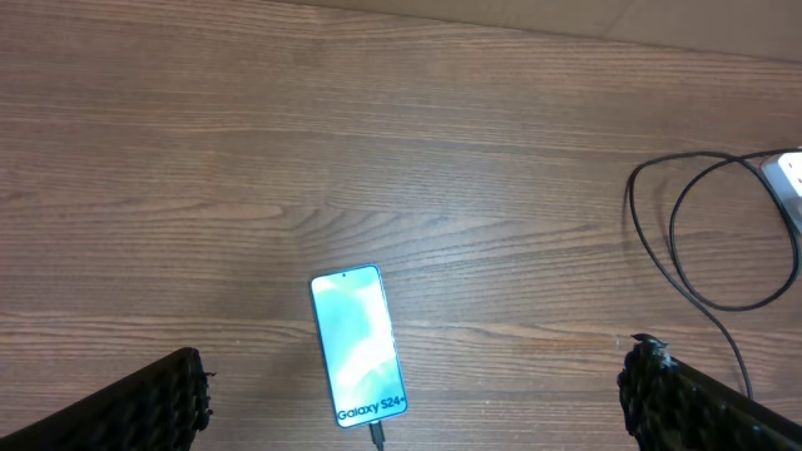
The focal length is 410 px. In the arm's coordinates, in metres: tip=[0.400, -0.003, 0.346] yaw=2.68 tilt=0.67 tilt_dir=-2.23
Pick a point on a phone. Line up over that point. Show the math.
Phone: pixel (348, 301)
Going straight down, the gripper lands at: (350, 320)
Offset right in the picture ≈ -0.002 m
Offset up in the picture ≈ 0.019 m
Picture right, in the arm's axes = (cos(yaw), sin(yaw)) = (cos(2.68), sin(2.68)) = (-0.895, 0.445)
Picture up, in the arm's axes = (-sin(yaw), cos(yaw)) = (-0.445, -0.895)
Move = offset right × picture right + offset up × picture up = -0.002 × (-0.895, 0.445) + 0.019 × (-0.445, -0.895) = (-0.007, -0.018) m
Target = tip + move = (0.400, -0.003) + (-0.007, -0.018) = (0.393, -0.021) m
Distance to move = √((-0.007)² + (-0.018)²) = 0.019 m
Lined up already (within 0.02 m)? 0.019 < 0.02, so yes
